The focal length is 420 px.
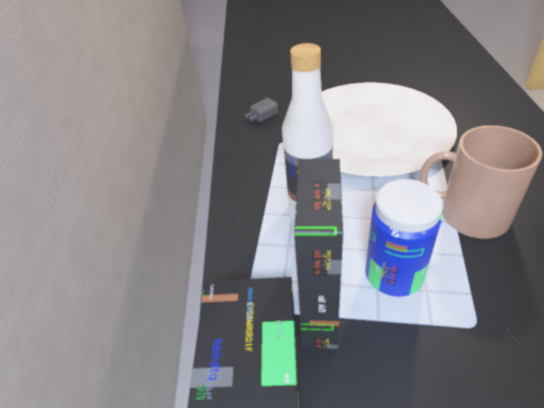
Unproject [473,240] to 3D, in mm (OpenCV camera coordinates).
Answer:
(252, 46, 530)

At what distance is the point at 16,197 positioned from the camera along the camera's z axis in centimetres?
52.7

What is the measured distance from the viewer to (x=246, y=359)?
0.38 m

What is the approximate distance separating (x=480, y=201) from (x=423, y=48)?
0.54 m

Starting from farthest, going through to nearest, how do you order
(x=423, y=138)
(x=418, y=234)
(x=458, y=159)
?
(x=423, y=138)
(x=458, y=159)
(x=418, y=234)

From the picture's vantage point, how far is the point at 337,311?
39.1 cm

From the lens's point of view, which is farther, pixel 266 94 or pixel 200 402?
pixel 266 94

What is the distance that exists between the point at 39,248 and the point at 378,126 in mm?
545

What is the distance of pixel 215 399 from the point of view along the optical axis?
0.36 meters

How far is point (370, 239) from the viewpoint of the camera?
0.45 meters

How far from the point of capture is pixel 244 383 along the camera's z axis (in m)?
0.36

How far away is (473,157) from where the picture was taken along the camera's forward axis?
1.780 feet

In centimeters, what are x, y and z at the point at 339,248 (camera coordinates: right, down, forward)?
(5.2, 3.5, 32.7)

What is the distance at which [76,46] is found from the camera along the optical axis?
0.73 m

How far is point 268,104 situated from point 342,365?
18.60 inches

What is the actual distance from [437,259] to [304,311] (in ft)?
0.68

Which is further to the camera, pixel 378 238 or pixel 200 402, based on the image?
pixel 378 238
